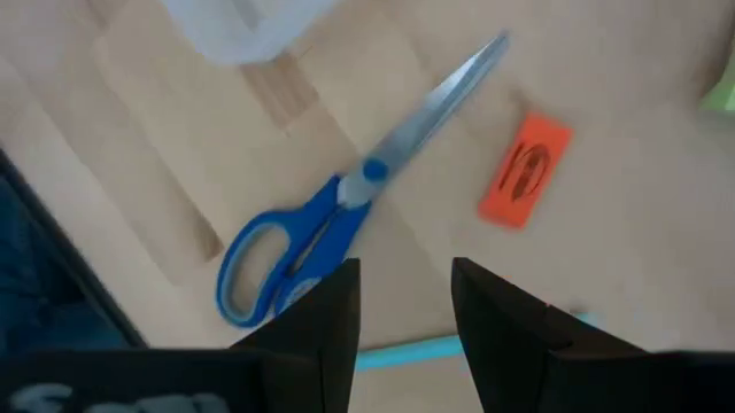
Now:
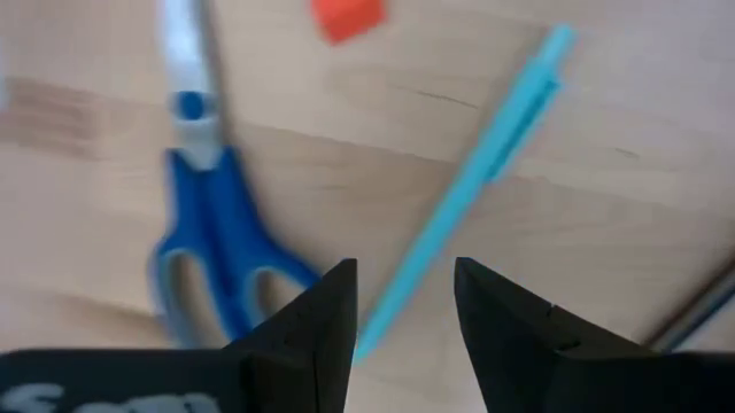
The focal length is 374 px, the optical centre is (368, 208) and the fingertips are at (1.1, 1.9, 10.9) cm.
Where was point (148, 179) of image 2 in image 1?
[303, 171]
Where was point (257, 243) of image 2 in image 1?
[327, 263]
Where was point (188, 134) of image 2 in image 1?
[355, 179]
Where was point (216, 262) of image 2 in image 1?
[295, 253]
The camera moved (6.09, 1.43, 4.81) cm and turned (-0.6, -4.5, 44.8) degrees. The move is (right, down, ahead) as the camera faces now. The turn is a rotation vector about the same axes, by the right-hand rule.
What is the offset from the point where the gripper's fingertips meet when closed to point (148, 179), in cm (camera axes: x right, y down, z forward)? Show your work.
Same point in image 1: (303, 171)
Lens distortion: small
Corrected for the turn = (303, 171) rotated by (0.6, 4.5, -44.8) degrees = (322, 213)
Parallax in x = 322 - 148 = 174 px
Pixels from centre = 322 - 368 = -46 px
Depth = (focal length · move right - pixels from centre · move ahead) / parallax = (374 · 6.09 - (-46) · 4.81) / 174 = (2277.66 - (-221.26)) / 174 = 2498.92 / 174 = 14.4 cm
Right of the camera = (x - centre x) · depth / focal length = (148 - 368) · 14.4 / 374 = -8.5 cm
Down from the camera = (y - centre y) · depth / focal length = (179 - 208) · 14.4 / 374 = -1.1 cm
From the fingertips = (right, down, depth) - fingertips = (-8.5, -1.1, 14.4) - (1.1, 1.9, 10.9) = (-9.6, -3.0, 3.5) cm
Between the fingers? no
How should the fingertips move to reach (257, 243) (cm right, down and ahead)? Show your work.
Same point in image 1: (327, 263)
Lens distortion: small
Corrected for the turn = (327, 263) rotated by (0.6, 4.5, -44.8) degrees = (403, 261)
Parallax in x = 403 - 257 = 146 px
Pixels from centre = 403 - 368 = 35 px
Depth = (focal length · move right - pixels from centre · move ahead) / parallax = (374 · 6.09 - 35 · 4.81) / 146 = (2277.66 - 168.35) / 146 = 2109.31 / 146 = 14.4 cm
Right of the camera = (x - centre x) · depth / focal length = (257 - 368) · 14.4 / 374 = -4.3 cm
Down from the camera = (y - centre y) · depth / focal length = (243 - 208) · 14.4 / 374 = 1.3 cm
From the fingertips = (right, down, depth) - fingertips = (-4.3, 1.3, 14.4) - (1.1, 1.9, 10.9) = (-5.4, -0.6, 3.5) cm
Between the fingers? no
